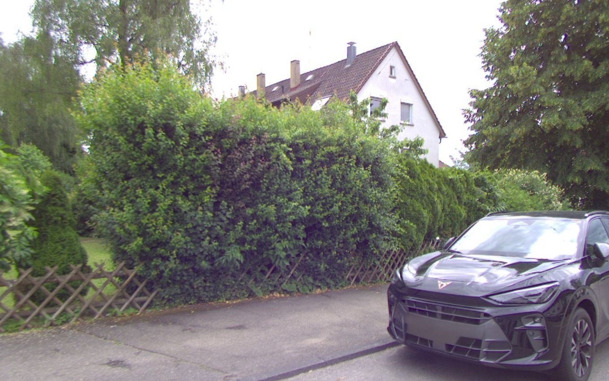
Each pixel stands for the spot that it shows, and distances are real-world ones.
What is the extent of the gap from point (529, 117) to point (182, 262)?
17655 mm

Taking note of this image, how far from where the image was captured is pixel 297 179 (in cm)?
750

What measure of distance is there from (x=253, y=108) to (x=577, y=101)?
622 inches

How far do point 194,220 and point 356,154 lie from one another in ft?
11.0

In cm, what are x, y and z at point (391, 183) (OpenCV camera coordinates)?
(176, -12, 910)

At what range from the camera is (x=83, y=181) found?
6612 millimetres

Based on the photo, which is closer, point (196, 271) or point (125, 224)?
point (125, 224)

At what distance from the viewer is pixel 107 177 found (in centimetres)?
646

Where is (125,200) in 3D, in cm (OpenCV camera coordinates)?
(-237, 12, 586)

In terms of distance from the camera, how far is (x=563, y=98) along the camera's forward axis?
17861 mm

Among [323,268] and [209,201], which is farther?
[323,268]

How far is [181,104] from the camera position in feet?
20.3

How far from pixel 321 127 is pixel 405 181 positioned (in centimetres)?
320

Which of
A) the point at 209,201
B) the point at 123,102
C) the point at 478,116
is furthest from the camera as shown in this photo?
the point at 478,116

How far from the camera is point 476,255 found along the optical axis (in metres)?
5.16

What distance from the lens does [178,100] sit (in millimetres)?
5968

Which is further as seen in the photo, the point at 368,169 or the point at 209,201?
the point at 368,169

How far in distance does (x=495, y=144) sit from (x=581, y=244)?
66.6ft

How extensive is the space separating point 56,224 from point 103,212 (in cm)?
61

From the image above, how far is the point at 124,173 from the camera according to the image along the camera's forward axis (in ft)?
19.5

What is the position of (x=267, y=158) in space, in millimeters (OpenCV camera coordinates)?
(-591, -482, 7099)

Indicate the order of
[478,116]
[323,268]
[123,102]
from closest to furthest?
[123,102]
[323,268]
[478,116]

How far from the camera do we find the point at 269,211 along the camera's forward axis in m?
6.83
